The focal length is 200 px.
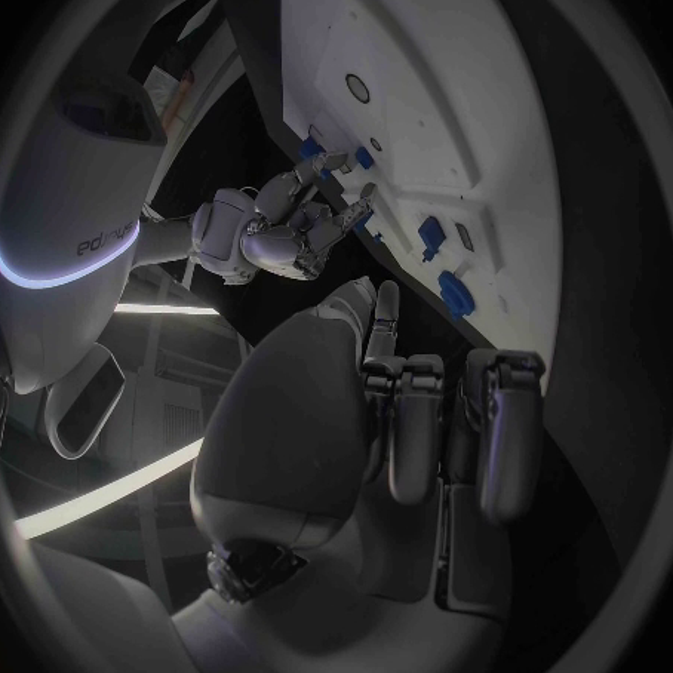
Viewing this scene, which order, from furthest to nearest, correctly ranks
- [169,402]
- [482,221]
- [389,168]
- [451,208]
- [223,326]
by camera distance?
1. [223,326]
2. [169,402]
3. [389,168]
4. [451,208]
5. [482,221]

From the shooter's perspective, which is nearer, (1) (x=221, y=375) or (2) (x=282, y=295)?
(2) (x=282, y=295)

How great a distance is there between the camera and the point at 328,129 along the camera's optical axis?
0.584ft

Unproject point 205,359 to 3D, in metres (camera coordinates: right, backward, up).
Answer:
(-1.771, -2.353, -0.247)

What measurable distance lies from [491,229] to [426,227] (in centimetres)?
6.4

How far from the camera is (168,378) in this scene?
186.9cm

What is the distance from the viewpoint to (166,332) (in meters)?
2.02

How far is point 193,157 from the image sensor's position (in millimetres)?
895

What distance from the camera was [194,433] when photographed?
1.90 meters

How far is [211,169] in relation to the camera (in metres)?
0.94

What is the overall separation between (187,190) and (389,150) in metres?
1.45

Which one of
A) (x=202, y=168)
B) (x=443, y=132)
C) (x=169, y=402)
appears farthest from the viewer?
(x=169, y=402)

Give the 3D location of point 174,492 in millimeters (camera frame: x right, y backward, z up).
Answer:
(-1792, -1510, -1378)

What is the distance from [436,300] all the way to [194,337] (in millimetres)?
2897

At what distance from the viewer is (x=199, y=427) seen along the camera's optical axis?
1.97m

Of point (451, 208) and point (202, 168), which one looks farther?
point (202, 168)

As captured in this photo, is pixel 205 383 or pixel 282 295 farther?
pixel 205 383

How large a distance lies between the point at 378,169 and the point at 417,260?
0.16 m

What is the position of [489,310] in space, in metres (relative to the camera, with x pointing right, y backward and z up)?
(0.179, -0.192, 0.025)

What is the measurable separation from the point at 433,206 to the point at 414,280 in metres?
0.34

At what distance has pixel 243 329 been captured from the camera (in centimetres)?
133.2

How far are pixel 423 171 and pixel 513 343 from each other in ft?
0.60

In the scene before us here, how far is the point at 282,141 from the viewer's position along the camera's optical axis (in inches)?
17.85
